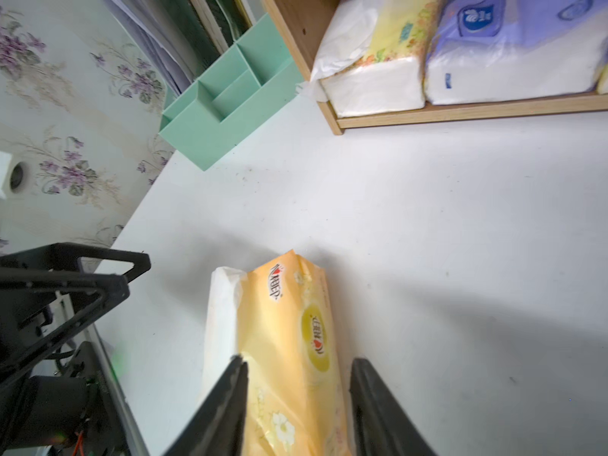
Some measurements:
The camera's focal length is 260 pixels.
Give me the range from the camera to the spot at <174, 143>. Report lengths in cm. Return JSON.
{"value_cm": 38.9}
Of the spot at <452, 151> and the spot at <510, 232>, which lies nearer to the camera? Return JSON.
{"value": "spot at <510, 232>"}
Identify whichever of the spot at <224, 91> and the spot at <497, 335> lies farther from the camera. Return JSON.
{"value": "spot at <224, 91>"}
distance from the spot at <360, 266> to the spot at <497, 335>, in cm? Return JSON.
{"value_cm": 9.6}
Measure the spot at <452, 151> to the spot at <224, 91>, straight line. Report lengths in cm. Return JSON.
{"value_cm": 33.2}
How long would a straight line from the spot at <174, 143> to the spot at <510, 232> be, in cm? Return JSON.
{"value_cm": 41.9}
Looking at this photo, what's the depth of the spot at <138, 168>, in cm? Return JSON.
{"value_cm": 56.4}
